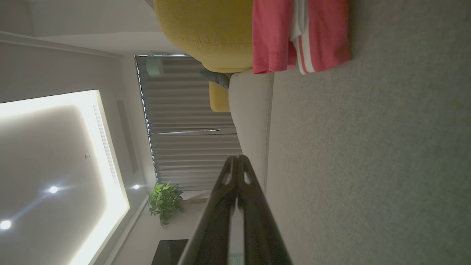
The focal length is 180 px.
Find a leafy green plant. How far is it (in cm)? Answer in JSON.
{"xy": [166, 199], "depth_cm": 353.6}
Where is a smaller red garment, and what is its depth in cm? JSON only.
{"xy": [328, 52], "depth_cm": 14.8}
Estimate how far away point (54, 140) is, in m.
2.09
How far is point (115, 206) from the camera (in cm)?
326.7
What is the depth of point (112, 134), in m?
3.16
